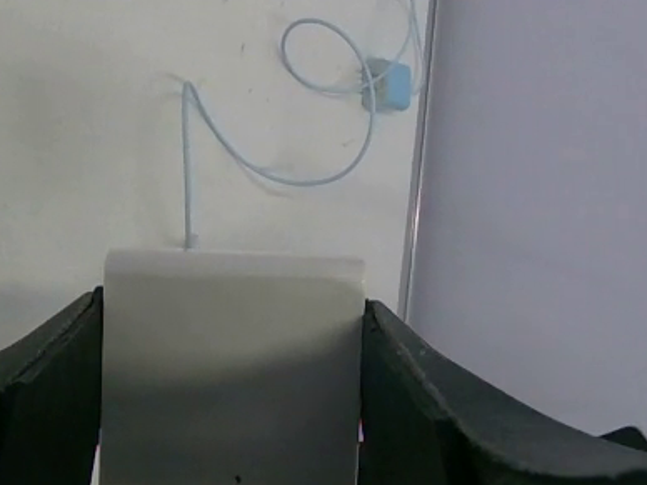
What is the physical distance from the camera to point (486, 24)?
737 mm

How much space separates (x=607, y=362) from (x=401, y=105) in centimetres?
31.1

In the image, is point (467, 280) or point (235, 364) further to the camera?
point (467, 280)

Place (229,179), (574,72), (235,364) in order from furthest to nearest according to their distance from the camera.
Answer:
(574,72) → (229,179) → (235,364)

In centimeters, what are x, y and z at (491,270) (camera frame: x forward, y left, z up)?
(71.3, -17.7, -3.0)

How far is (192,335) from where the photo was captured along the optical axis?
13.3 centimetres

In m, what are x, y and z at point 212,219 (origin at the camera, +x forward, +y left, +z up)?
(0.451, 0.078, 0.016)

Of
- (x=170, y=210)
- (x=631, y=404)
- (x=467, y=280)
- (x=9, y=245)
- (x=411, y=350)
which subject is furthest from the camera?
(x=467, y=280)

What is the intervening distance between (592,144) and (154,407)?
62.4 centimetres

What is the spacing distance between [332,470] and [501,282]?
596 mm

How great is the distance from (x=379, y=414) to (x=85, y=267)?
293 millimetres

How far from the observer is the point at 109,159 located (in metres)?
0.377

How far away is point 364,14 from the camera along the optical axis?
0.591 metres

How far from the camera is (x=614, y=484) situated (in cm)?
4.5

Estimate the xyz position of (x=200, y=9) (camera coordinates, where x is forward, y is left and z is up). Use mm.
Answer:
(428, 82, 156)

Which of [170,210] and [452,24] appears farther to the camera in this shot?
[452,24]

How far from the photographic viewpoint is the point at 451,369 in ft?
0.339

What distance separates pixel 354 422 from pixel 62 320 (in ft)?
0.207

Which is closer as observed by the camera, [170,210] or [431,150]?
[170,210]

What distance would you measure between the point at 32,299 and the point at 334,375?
26.0cm

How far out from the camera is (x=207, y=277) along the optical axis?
0.438ft

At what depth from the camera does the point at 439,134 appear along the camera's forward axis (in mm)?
760

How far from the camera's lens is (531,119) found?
70.0cm
